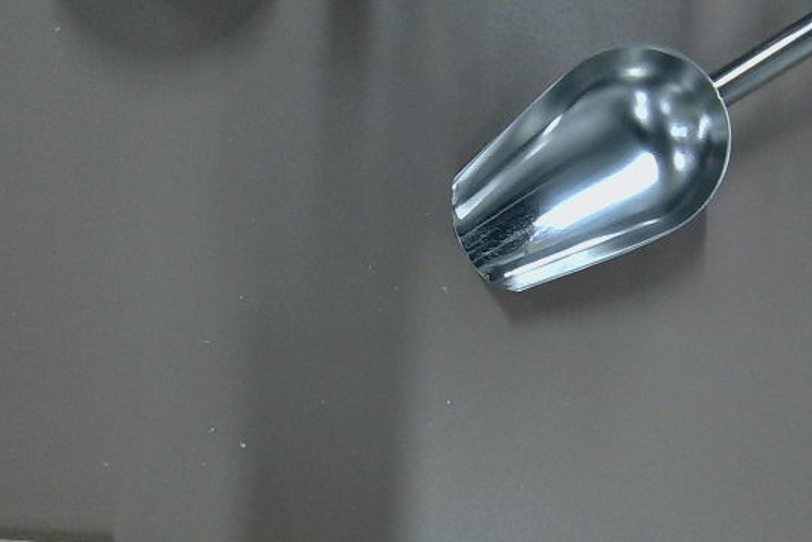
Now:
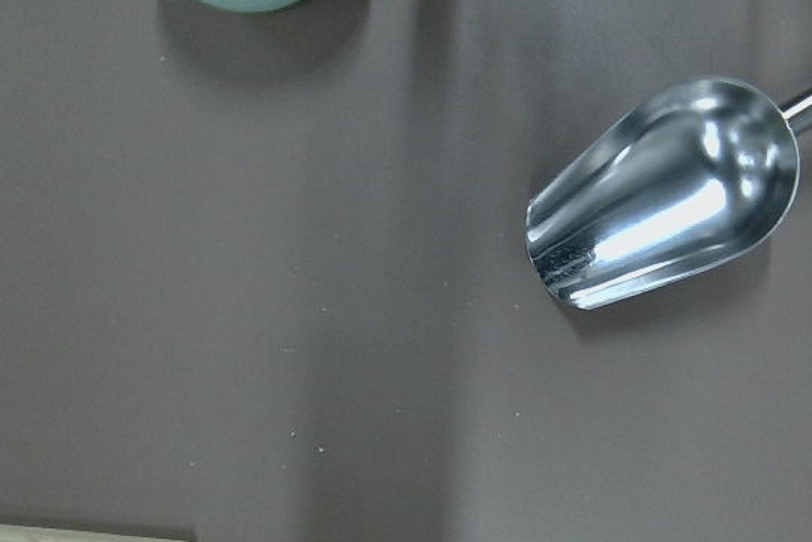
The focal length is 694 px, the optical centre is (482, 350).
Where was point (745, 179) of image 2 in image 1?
[677, 151]
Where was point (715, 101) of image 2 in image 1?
[644, 69]
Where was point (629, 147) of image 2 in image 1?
[559, 118]
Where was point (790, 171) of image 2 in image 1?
[722, 143]
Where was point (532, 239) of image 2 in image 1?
[460, 216]
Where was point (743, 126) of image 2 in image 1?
[674, 96]
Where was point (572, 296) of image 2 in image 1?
[503, 277]
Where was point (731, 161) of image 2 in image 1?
[663, 132]
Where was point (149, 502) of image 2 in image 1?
[61, 505]
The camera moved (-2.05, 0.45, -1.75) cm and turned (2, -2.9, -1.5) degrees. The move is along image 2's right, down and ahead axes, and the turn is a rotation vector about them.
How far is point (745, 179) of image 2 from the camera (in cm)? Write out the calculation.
Same point in image 1: (677, 151)
Lens distortion: small
Without the rotation = (677, 151) rotated by (-2, 2.9, 1.5) degrees = (718, 180)
Parallax in x = 718 - 745 = -27 px
Pixels from centre = 718 - 482 = 236 px
Depth = (focal length * move right - pixels from centre * move ahead) / parallax = (694 * (-2.05) - 236 * (-1.75)) / (-27) = (-1422.7 - (-413)) / (-27) = -1009.7 / (-27) = 37.4 cm
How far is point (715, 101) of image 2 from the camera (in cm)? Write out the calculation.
Same point in image 1: (644, 69)
Lens distortion: small
Without the rotation = (644, 69) rotated by (-2, 2.9, 1.5) degrees = (686, 98)
Parallax in x = 686 - 715 = -29 px
Pixels from centre = 686 - 482 = 204 px
Depth = (focal length * move right - pixels from centre * move ahead) / parallax = (694 * (-2.05) - 204 * (-1.75)) / (-29) = (-1422.7 - (-357)) / (-29) = -1065.7 / (-29) = 36.7 cm
